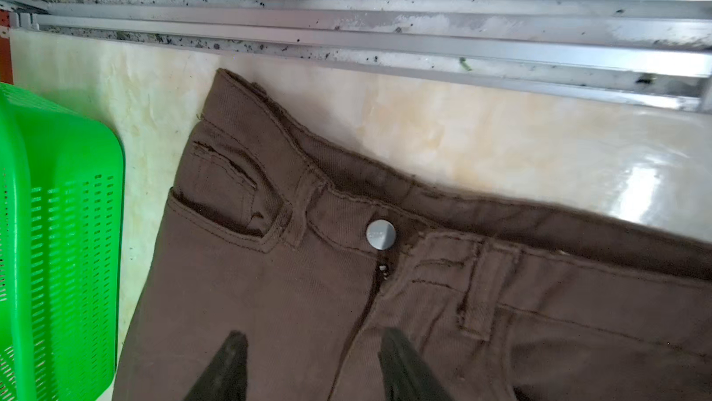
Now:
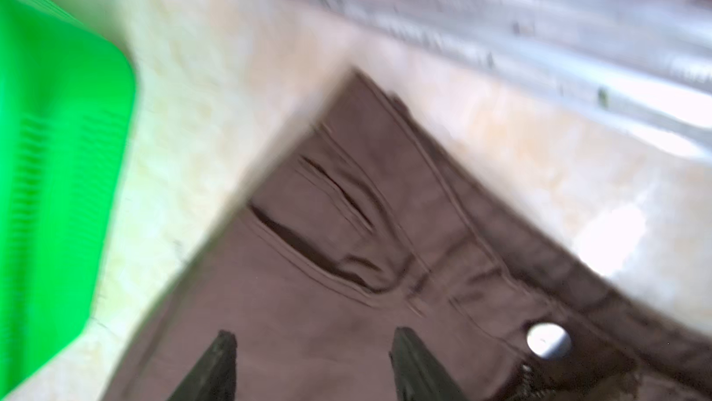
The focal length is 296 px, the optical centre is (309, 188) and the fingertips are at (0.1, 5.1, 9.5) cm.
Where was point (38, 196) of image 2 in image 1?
[53, 253]
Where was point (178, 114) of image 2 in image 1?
[155, 165]
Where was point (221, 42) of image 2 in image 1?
[177, 99]
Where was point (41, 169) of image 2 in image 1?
[52, 230]
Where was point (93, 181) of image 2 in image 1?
[97, 235]
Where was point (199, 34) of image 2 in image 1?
[161, 97]
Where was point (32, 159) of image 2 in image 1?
[44, 223]
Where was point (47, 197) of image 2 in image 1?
[60, 254]
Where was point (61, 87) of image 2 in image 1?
[59, 163]
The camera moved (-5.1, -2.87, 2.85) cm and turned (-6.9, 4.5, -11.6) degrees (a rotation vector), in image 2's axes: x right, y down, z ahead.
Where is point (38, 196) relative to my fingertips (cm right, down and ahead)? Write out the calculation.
Same point in image 1: (53, 253)
Lens distortion: small, but non-square pixels can throw off triangulation
Depth ≈ 20.1 cm
Right of the camera = (x − centre x) × depth ÷ focal length = (38 − 309) × 20.1 ÷ 296 = -18.4 cm
Down from the camera = (y − centre y) × depth ÷ focal length = (196 − 188) × 20.1 ÷ 296 = 0.5 cm
From the fingertips = (right, down, depth) − fingertips = (-18.4, 0.5, 20.1) − (0.1, 5.1, 9.5) = (-18.5, -4.6, 10.6) cm
Between the fingers? no
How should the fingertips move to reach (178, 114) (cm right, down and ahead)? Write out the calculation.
Same point in image 1: (155, 165)
Lens distortion: small
With the camera's turn undone = (155, 165) rotated by (6.9, -4.5, 11.6) degrees = (132, 92)
Disparity in x = 132 − 178 = -46 px
Pixels from centre = 132 − 309 = -177 px
Depth = (focal length × move right − pixels from centre × move ahead) ÷ disparity = (296 × (-5.1) − (-177) × 2.85) ÷ (-46) = (-1509.6 − (-504.45)) ÷ (-46) = -1005.15 ÷ (-46) = 21.9 cm
Right of the camera ≈ -9.7 cm
Down from the camera ≈ -5.1 cm
From the fingertips = (right, down, depth) − fingertips = (-9.7, -5.1, 21.9) − (0.1, 5.1, 9.5) = (-9.8, -10.2, 12.4) cm
Between the fingers? no
